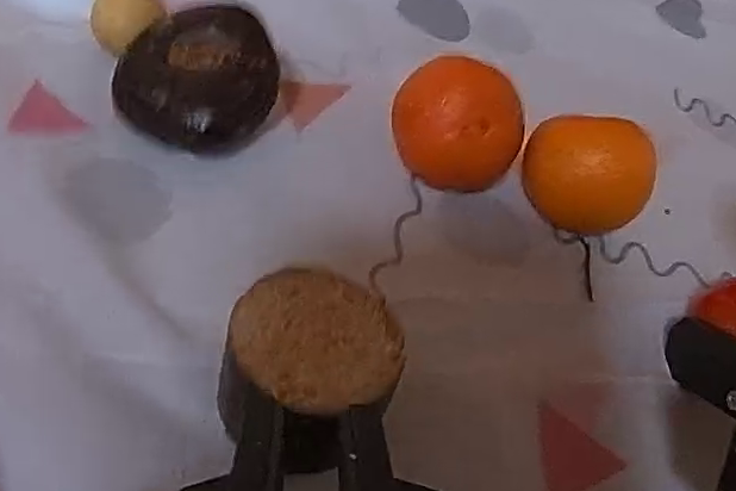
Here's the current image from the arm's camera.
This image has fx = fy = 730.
(1) How wide should I open the fingers to get around the dark wrinkled fruit at pixel x=194, y=80, in inches? Digits only.
Solution: 1.8
(2) What distance separates the dark wrinkled fruit at pixel x=194, y=80 from the camera, in inches? Digits only.
Solution: 7.7
